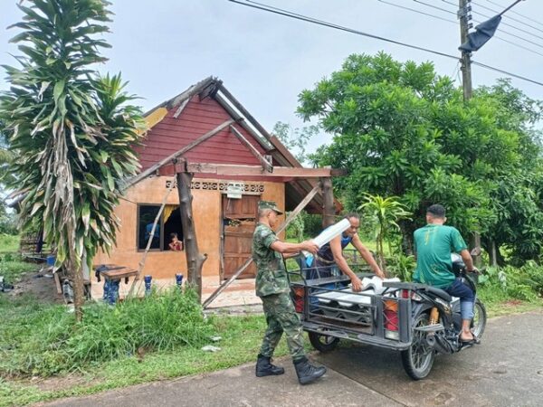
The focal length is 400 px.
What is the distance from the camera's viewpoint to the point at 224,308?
704 centimetres

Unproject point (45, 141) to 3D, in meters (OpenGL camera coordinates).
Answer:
(-3.03, 0.83, -5.32)

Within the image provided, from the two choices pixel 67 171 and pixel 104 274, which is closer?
pixel 67 171

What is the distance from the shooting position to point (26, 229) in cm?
557

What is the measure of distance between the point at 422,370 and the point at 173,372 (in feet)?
8.41

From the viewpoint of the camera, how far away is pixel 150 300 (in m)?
5.26

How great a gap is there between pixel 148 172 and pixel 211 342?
3.63 m

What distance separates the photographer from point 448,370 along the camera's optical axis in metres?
4.29

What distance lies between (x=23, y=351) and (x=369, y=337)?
390 centimetres

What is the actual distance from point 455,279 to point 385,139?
3488 millimetres

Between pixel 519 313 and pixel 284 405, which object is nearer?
pixel 284 405

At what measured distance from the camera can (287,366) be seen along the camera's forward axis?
14.4 ft

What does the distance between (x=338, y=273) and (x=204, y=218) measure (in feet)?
14.6

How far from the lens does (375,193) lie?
7898 mm

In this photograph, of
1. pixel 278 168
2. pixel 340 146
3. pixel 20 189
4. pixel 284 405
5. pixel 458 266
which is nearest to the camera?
pixel 284 405

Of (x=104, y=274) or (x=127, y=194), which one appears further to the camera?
(x=127, y=194)

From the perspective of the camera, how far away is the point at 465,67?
880 cm

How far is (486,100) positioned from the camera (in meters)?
8.77

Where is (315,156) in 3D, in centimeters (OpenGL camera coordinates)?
(100, 108, -902)

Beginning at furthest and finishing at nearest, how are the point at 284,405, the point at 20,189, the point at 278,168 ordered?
the point at 278,168 → the point at 20,189 → the point at 284,405

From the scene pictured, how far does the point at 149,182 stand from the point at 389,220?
5048 mm

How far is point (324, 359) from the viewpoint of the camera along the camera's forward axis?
4.61 m

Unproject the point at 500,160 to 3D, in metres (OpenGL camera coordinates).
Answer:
(4.58, 0.86, -7.95)
